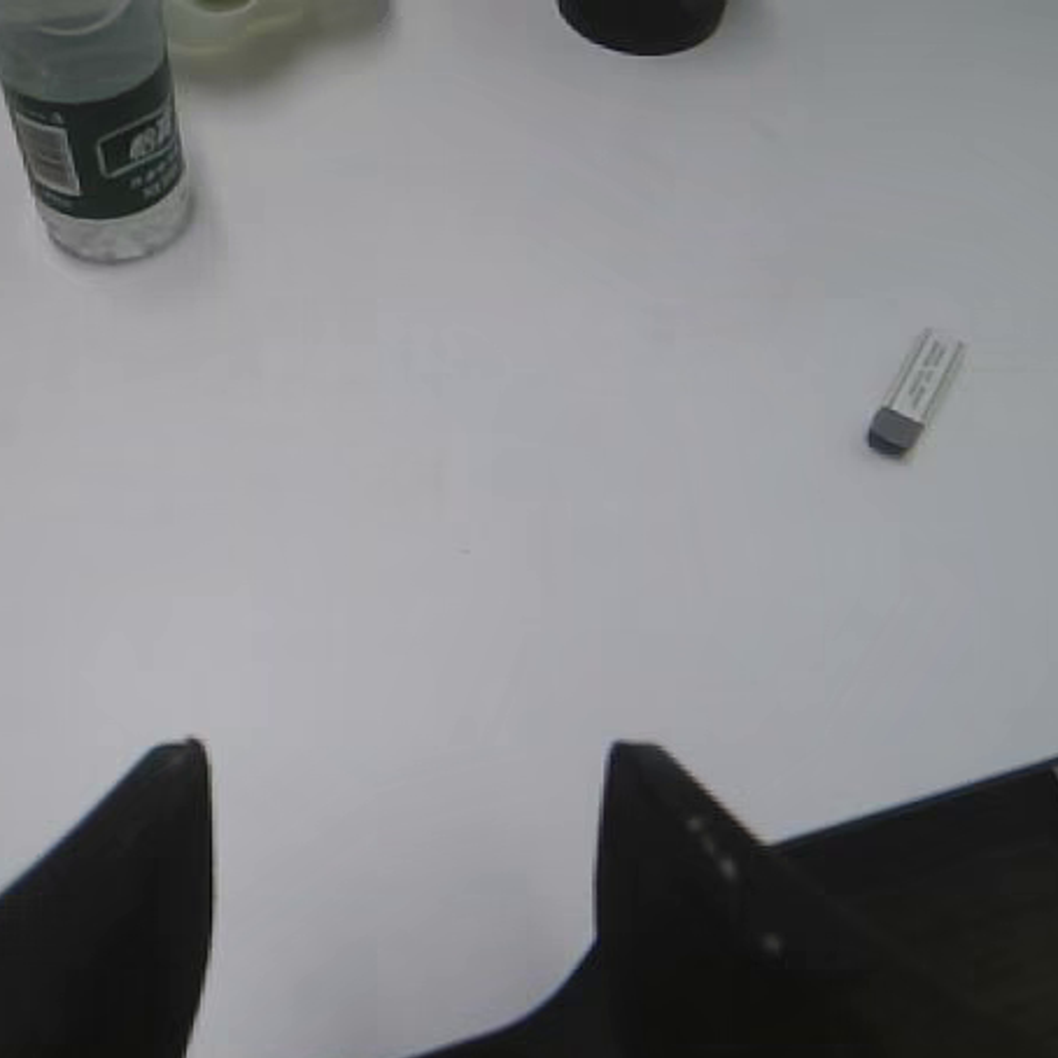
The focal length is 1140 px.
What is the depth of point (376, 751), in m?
0.343
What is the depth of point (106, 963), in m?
0.083
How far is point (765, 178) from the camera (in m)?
0.477
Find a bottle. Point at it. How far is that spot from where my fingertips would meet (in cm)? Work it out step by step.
Where the fingertips would meet: at (399, 823), depth ≈ 12.0 cm
Bottle: at (80, 64), depth ≈ 36.6 cm
Forward = object depth - fingertip depth = 36.6 - 12.0 = 24.6 cm
Right of the fingertips ≈ -9.7 cm
Down from the fingertips ≈ -17.7 cm
Total distance = √(forward² + right² + down²) = √(24.6² + (-9.7)² + (-17.7)²) = 31.8 cm
